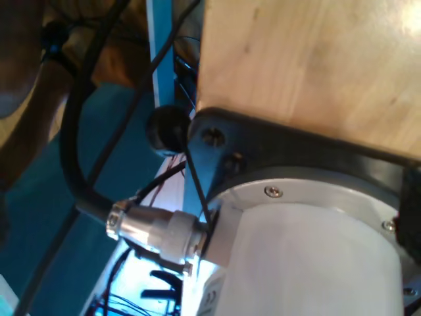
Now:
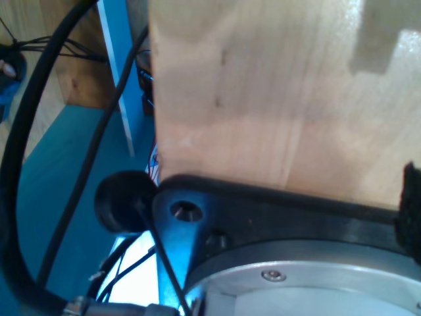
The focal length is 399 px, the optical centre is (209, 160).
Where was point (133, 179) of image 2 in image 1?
[176, 111]
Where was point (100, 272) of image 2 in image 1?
[137, 196]
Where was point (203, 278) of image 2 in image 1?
[221, 192]
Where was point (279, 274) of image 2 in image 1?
[278, 191]
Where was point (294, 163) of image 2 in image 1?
[297, 103]
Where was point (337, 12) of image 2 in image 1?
out of view
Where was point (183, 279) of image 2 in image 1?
[206, 194]
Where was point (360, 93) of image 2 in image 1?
[347, 49]
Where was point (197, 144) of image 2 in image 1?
[227, 82]
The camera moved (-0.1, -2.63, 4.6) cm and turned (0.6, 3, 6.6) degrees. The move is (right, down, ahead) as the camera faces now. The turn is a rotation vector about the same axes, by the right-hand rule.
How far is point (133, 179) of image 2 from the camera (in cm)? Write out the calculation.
Match in image 1: (176, 111)
Lens distortion: small
With the camera's turn undone = (176, 111) rotated by (-0.6, -3, -6.6) degrees = (150, 120)
Disparity in y = 120 - 179 = -59 px
Pixels from centre = 120 - 160 = -40 px
Depth = (focal length · move down - pixels from centre · move ahead) / disparity = (399 · (-2.63) - (-40) · 4.6) / (-59) = (-1049.37 - (-184)) / (-59) = -865.37 / (-59) = 14.7 cm
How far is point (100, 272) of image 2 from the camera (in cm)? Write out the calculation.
Match in image 1: (137, 196)
Lens distortion: small
With the camera's turn undone = (137, 196) rotated by (-0.6, -3, -6.6) degrees = (120, 210)
Disparity in y = 210 - 272 = -62 px
Pixels from centre = 210 - 160 = 50 px
Depth = (focal length · move down - pixels from centre · move ahead) / disparity = (399 · (-2.63) - 50 · 4.6) / (-62) = (-1049.37 - 230) / (-62) = -1279.37 / (-62) = 20.6 cm
